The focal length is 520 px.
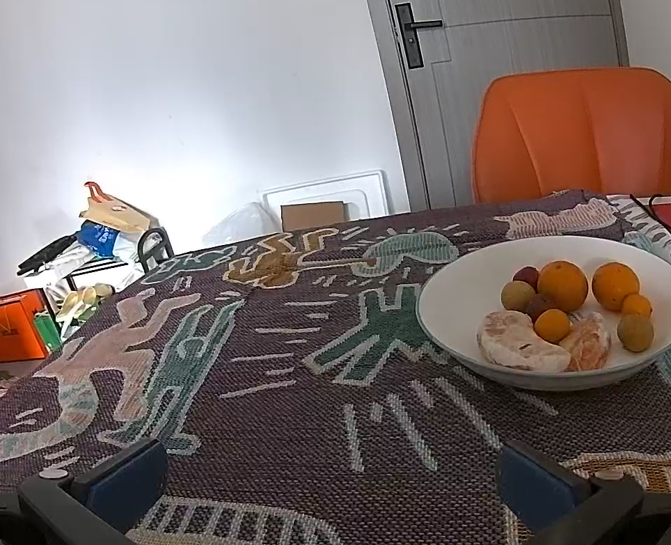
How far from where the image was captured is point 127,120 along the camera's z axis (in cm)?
195.5

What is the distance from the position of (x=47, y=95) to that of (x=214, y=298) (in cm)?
196.2

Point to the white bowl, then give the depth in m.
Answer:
(555, 312), 0.347 m

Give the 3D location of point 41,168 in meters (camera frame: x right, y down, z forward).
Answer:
(-1.353, -0.508, 2.103)

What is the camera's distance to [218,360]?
1.455 ft

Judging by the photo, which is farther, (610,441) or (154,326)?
(154,326)

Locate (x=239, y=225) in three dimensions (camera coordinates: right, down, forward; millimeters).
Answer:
(-348, -176, 1878)

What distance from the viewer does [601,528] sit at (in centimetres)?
6.5

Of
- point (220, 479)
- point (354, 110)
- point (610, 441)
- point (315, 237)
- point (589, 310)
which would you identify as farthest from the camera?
point (354, 110)

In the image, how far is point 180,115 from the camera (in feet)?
6.292

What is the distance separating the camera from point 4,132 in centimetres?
205.0

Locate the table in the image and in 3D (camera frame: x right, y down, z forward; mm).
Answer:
[286, 416], at (-34, 100, 351)

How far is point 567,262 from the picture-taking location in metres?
0.383

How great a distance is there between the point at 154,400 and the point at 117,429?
0.041 metres

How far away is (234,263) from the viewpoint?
662 millimetres

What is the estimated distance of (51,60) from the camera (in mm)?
1882

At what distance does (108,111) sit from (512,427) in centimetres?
210.7

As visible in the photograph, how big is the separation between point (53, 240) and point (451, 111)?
1.873m

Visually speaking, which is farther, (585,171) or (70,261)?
(70,261)
